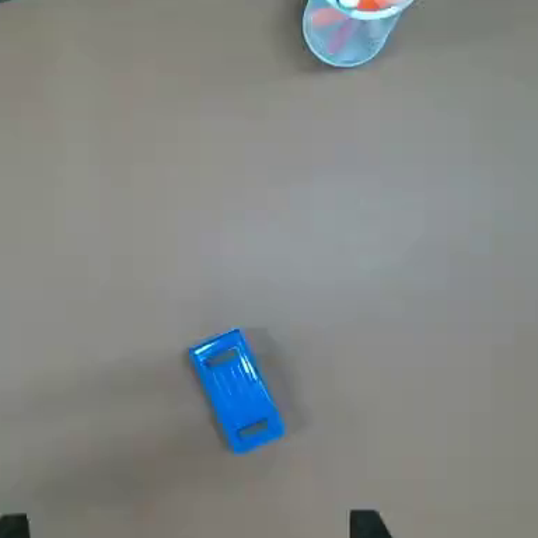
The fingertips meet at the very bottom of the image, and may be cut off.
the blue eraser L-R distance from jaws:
0.3in to the right.
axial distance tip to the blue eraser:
13.5in.
